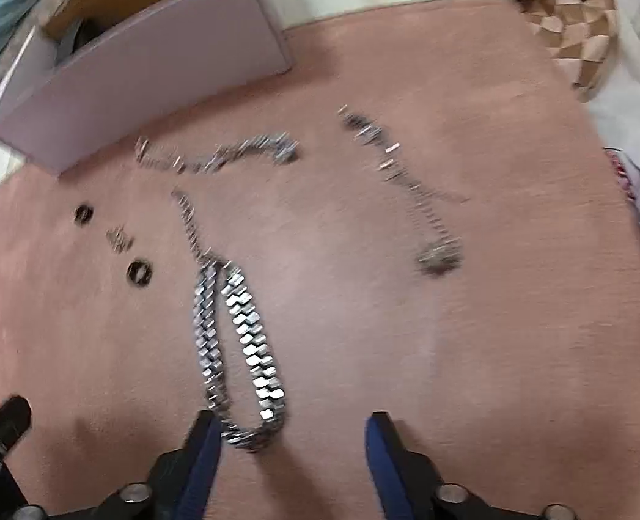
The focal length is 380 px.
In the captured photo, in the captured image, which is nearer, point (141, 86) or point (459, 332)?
point (459, 332)

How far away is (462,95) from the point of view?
0.167 metres

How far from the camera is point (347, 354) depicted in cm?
13.8

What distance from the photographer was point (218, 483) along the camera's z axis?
13.0 cm

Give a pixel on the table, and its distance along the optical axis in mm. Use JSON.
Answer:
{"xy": [510, 337], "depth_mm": 128}

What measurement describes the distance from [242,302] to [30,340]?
150mm

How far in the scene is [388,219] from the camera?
0.153m

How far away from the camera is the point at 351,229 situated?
0.154 metres

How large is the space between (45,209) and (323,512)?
0.252 m

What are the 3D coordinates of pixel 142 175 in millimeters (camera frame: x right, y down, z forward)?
(-97, -51, 192)

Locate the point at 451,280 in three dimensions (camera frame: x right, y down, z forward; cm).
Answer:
(5.1, 0.7, 13.9)

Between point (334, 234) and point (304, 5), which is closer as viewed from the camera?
point (334, 234)

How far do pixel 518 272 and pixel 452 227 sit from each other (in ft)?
0.106

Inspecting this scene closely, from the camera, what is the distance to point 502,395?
12.1cm

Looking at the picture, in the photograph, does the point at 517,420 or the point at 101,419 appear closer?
the point at 517,420

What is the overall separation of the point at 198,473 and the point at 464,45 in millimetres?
232

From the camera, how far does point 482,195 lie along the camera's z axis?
14.8 cm

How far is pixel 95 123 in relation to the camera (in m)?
0.189
